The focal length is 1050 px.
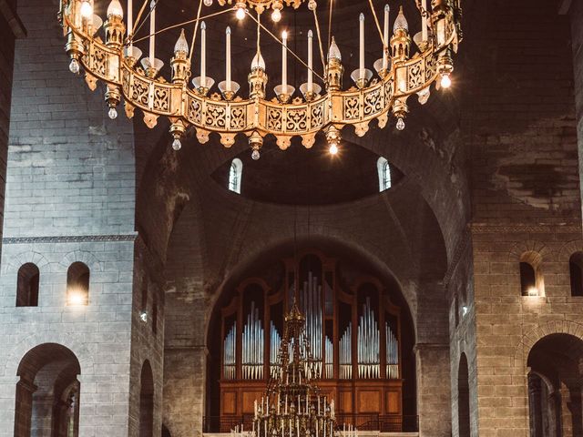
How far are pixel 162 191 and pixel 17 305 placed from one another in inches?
154

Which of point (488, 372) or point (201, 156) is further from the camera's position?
point (201, 156)

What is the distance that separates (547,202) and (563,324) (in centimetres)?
229

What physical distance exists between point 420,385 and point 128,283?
10.3 metres

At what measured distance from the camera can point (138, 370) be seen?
20500mm

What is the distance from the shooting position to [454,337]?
22516 millimetres

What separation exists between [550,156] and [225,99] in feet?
34.5

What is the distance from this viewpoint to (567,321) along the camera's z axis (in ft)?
63.4

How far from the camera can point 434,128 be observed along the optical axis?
20938 mm

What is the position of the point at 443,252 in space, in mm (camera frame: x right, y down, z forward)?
(4093, 922, 28359)

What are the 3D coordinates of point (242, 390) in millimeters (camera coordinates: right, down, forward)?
(-1357, 4782, 29266)

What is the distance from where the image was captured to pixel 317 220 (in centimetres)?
2980

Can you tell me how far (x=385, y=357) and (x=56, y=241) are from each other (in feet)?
39.4

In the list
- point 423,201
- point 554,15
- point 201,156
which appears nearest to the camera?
point 554,15

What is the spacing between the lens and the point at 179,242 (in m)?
28.4

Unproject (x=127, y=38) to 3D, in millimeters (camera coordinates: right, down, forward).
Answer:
(-1573, -1731, 10109)

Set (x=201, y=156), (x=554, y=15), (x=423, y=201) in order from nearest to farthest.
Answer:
(x=554, y=15)
(x=201, y=156)
(x=423, y=201)

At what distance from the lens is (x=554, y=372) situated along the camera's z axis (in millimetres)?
22531

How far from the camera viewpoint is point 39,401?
75.4 feet

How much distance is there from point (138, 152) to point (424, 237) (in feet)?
33.4

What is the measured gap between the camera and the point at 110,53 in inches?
393

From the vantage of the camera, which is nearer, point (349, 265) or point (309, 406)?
point (309, 406)

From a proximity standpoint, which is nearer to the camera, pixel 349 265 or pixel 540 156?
pixel 540 156
